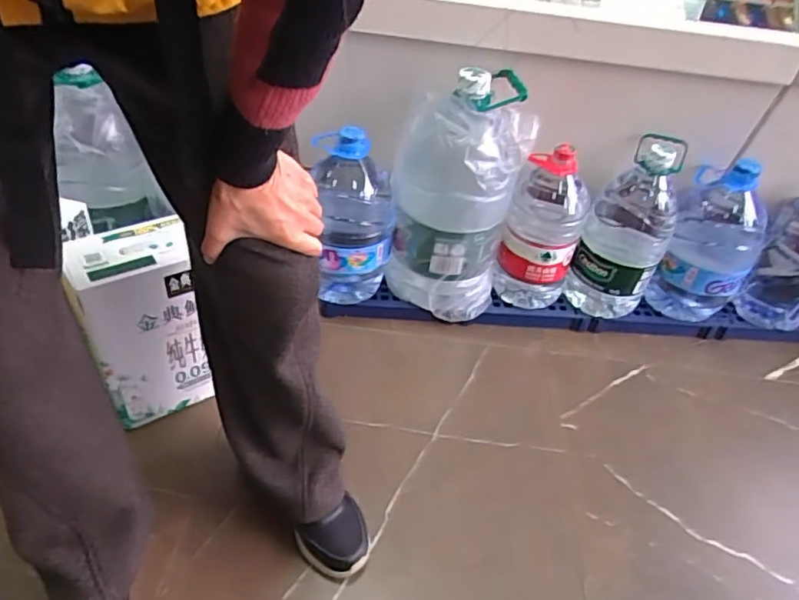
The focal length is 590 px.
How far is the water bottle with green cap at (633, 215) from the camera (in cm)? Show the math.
Edge pixels: (663, 135), (596, 317)
Real span: about 38.6 cm
Span in pixels = sqrt((663 - 596)^2 + (317 - 135)^2) = 194 px
Distance = focal length * real span / span in pixels = 590 * 38.6 / 194 = 117.4 cm
